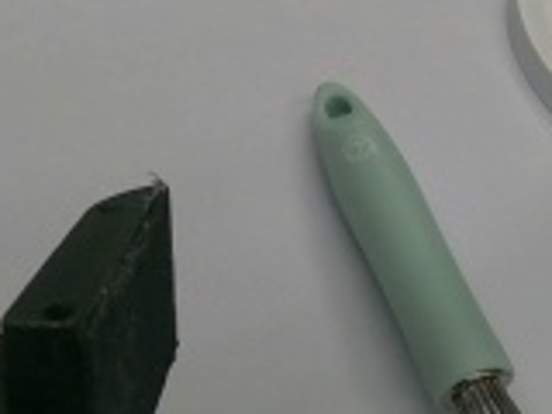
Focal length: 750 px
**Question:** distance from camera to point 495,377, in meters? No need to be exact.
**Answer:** Looks like 0.18m.

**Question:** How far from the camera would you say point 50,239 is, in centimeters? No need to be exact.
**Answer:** Somewhere near 23cm.

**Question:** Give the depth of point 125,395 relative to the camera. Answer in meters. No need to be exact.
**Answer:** It's about 0.08m away.

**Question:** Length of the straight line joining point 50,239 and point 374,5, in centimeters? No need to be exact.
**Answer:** Approximately 17cm.

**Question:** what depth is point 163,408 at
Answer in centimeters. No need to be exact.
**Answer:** Maybe 20cm.

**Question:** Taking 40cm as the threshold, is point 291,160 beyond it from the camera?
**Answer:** no

